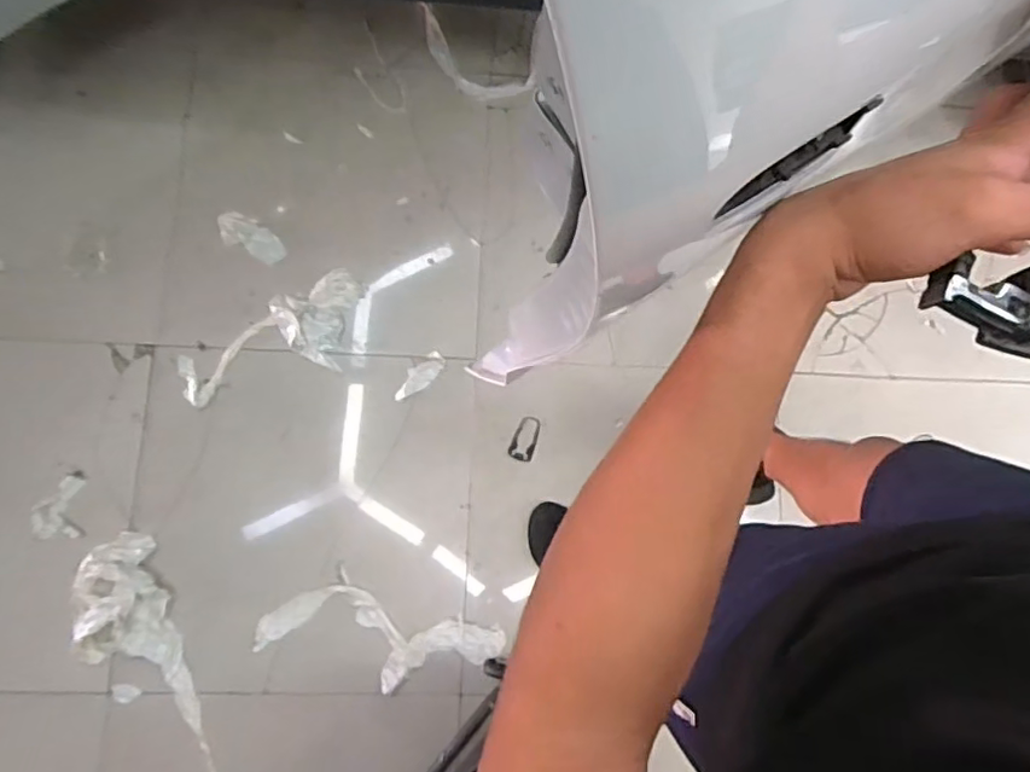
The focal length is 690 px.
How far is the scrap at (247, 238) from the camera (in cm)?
130.8
